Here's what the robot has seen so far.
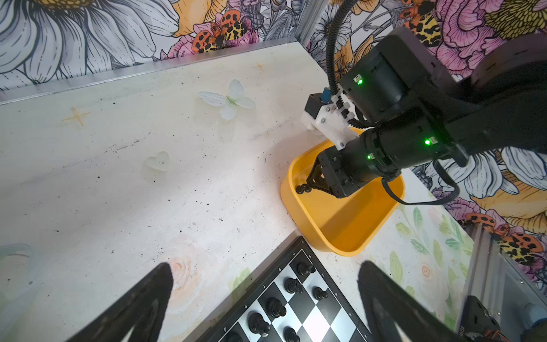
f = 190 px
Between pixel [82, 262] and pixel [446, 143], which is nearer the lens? Pixel [446, 143] is closest.
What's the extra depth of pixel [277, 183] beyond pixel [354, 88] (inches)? 6.6 inches.
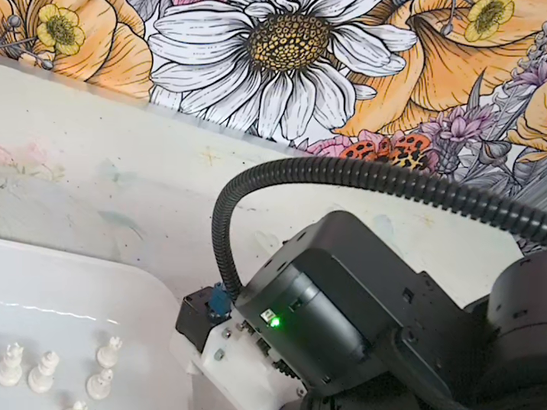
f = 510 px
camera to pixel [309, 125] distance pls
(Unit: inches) It's roughly 32.0 inches from the lens.
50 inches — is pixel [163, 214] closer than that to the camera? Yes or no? Yes
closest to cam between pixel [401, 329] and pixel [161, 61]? Pixel [401, 329] is closer.
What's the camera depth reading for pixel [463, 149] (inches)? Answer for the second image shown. 36.3 inches.
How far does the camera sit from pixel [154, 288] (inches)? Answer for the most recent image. Estimated at 16.6 inches.
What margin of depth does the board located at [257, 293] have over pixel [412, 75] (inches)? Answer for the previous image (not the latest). Around 3.6 inches deeper.
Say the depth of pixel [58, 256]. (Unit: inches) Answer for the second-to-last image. Looks like 8.8 inches.
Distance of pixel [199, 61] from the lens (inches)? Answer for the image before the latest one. Roughly 17.1 inches from the viewpoint.
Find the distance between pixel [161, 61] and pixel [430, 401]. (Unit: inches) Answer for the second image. It comes to 22.4 inches.
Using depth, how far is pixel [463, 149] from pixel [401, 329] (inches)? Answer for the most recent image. About 29.3 inches.
